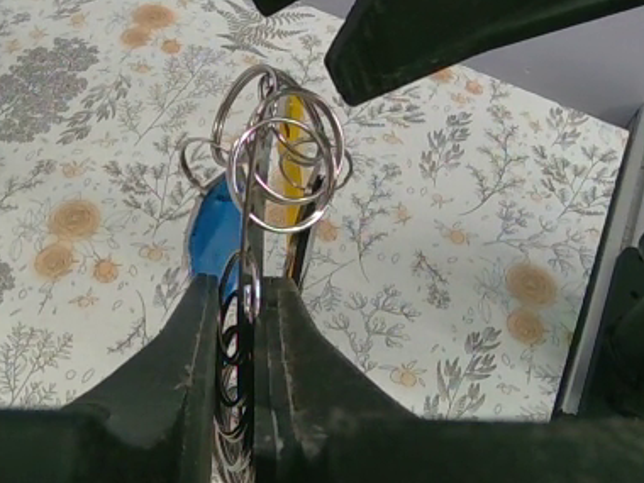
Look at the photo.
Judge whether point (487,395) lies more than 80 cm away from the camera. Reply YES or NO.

NO

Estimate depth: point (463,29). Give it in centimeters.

about 13.5 cm

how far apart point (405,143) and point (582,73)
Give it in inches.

about 9.2 in

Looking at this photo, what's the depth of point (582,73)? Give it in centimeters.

about 70.6 cm

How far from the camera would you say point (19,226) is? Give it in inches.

about 18.9 in

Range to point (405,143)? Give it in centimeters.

about 60.5 cm

